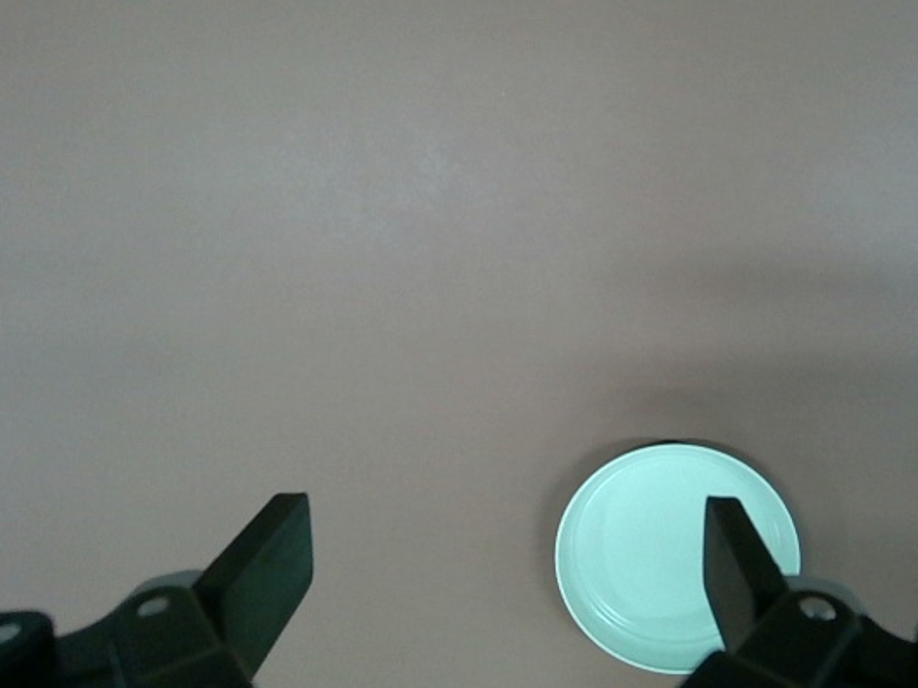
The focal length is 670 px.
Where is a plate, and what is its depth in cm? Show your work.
Pixel: (630, 542)
Opposite edges: (584, 632), (751, 469)
Span in the image = √((751 - 584)² + (632 - 469)²) = 233 px
Actual span ≈ 18.6 cm
Depth = focal length × actual span / span in the image = 670 × 18.6 / 233 = 53.5 cm
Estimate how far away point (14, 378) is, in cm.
56.0
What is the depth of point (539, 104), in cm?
52.2
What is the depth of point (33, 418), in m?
0.563
